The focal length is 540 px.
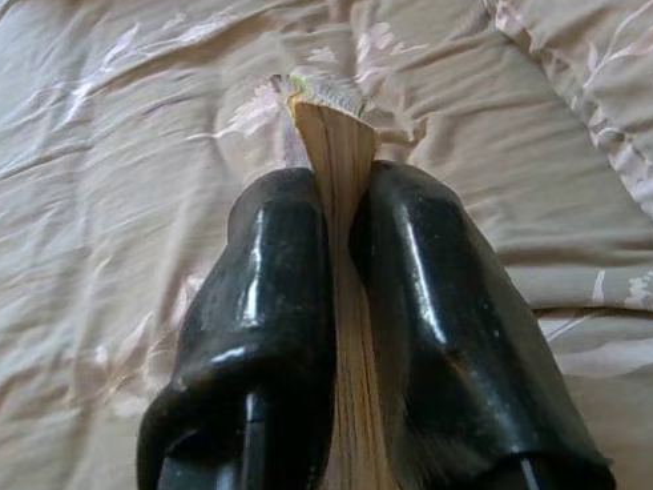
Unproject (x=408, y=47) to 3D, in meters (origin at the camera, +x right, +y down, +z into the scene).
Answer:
(0.071, -0.171, 0.448)

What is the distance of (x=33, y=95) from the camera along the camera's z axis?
0.564m

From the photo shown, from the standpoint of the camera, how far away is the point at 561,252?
0.308 metres

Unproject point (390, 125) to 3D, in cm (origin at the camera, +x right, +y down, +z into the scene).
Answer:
(5.0, -9.3, 40.9)

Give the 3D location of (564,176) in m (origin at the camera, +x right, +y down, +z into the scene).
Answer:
(0.153, -0.044, 0.337)

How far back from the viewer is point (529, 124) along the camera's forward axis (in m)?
0.367

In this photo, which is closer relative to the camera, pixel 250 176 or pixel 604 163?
pixel 604 163

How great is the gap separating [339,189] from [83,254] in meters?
0.388

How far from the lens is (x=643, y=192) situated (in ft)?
0.964

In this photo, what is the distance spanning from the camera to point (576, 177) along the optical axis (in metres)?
0.333

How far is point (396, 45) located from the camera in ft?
1.489

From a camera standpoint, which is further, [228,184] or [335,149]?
[228,184]

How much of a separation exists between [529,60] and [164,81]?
33.9 centimetres

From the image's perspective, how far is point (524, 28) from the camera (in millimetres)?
366

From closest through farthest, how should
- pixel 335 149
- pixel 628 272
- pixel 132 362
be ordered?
pixel 335 149, pixel 628 272, pixel 132 362

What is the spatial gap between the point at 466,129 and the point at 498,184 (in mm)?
56

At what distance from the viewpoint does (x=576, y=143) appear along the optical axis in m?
0.346

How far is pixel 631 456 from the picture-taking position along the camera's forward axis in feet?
0.814

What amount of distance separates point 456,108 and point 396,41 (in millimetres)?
103

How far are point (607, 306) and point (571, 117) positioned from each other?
14.2 centimetres

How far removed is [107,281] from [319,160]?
0.355 metres

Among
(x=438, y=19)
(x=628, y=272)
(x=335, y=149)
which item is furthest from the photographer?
(x=438, y=19)

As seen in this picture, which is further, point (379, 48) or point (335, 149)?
point (379, 48)
